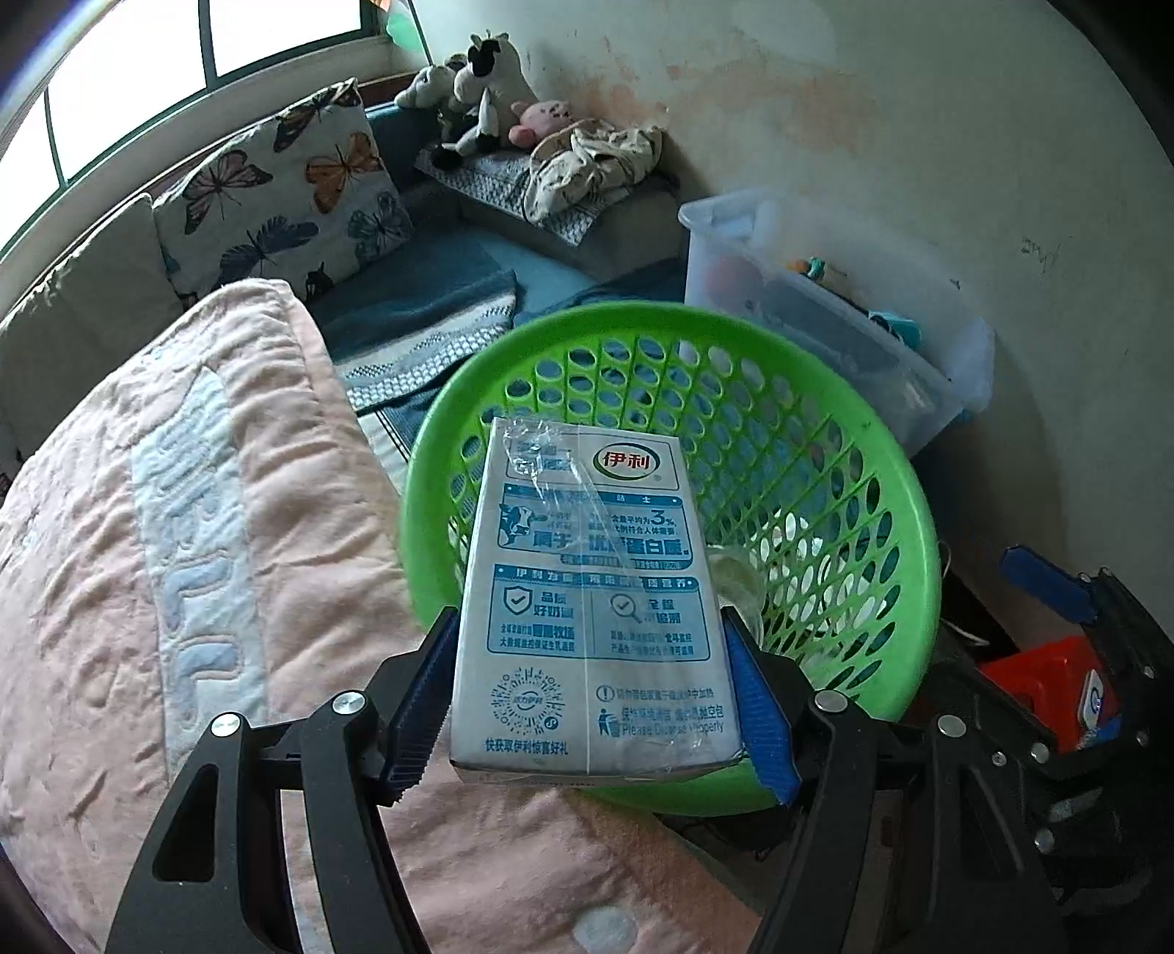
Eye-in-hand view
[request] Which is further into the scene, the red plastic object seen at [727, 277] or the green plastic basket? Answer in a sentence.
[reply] The red plastic object lies farther out.
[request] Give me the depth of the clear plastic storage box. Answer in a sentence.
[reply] Its depth is about 43.9 cm.
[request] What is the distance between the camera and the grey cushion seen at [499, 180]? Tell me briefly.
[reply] Depth: 80.5 cm.
